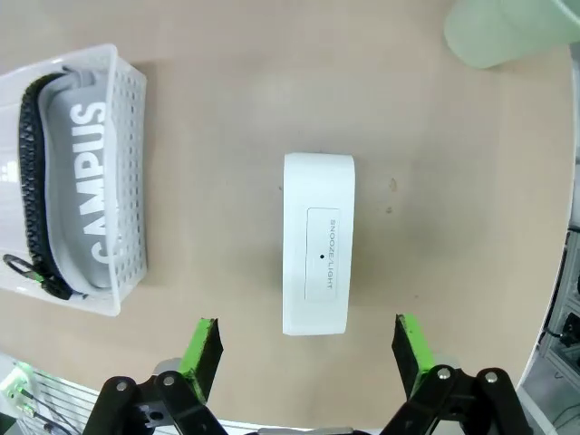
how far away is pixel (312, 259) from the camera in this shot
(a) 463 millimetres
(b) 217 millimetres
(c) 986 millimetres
(b) 217 millimetres
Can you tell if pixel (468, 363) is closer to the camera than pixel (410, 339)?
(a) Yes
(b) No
(b) No
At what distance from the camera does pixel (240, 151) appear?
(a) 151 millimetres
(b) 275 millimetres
(b) 275 millimetres
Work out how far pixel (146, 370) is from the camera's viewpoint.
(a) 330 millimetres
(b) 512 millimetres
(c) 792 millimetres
(a) 330 millimetres
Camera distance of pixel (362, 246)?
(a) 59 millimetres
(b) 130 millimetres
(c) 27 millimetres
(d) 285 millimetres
(d) 285 millimetres
